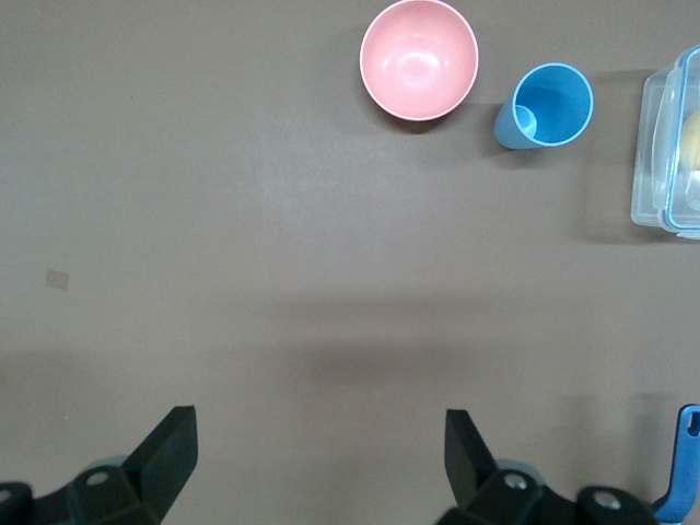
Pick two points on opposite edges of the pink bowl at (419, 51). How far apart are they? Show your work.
True size ≈ 13.5 cm
Edge pixels: (360, 60), (477, 60)
Apparent size = 477 − 360 = 117 px
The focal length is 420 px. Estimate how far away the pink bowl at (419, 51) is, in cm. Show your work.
Depth = focal length × true size / apparent size = 420 × 13.5 / 117 = 48.5 cm
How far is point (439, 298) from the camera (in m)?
0.563
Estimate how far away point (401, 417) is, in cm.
58.0
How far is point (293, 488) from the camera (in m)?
0.592
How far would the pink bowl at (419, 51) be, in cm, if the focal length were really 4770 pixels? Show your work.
Depth = focal length × true size / apparent size = 4770 × 13.5 / 117 = 550.4 cm
